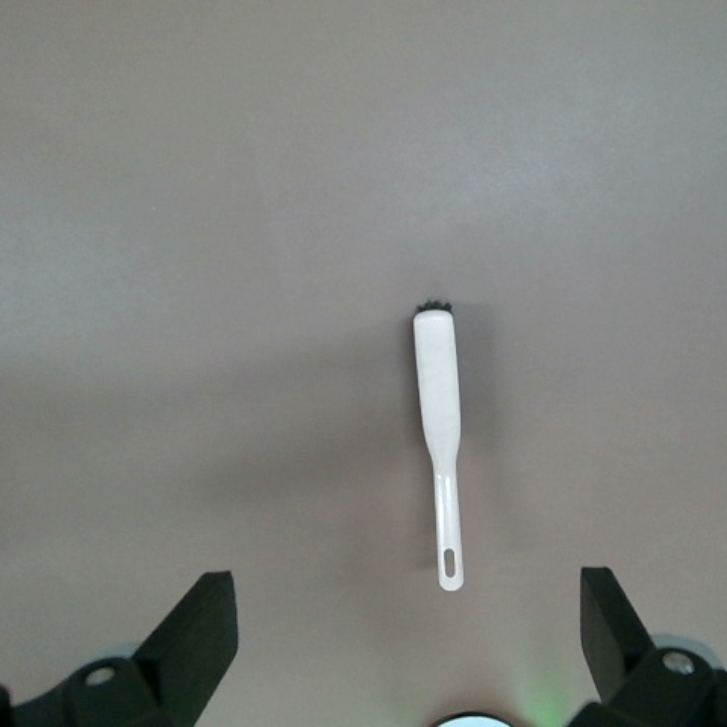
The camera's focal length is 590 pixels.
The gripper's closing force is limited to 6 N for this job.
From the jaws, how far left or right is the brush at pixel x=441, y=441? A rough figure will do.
Right 9mm
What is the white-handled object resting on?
It is resting on a plain greyish surface.
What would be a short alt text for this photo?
White brush in front of a black gripper
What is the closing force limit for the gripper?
6 N
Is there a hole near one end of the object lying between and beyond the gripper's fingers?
Yes, there is an elongated hole near one end of it.
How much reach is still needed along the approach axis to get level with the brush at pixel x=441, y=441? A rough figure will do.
Approximately 431mm
